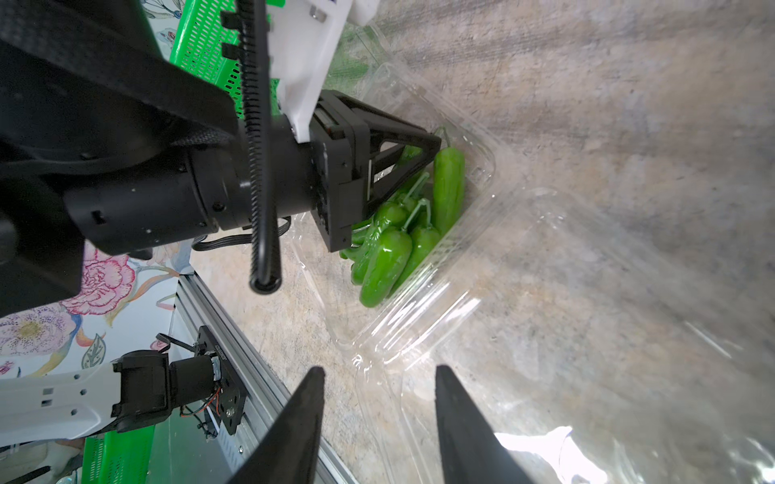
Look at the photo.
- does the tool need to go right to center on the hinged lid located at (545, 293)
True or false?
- true
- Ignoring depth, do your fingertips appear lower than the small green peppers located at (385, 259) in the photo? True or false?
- True.
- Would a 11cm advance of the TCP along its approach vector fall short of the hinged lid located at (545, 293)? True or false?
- false
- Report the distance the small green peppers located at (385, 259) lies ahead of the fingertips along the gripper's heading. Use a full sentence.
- To be level with the small green peppers located at (385, 259), the gripper must still advance 9.5cm.
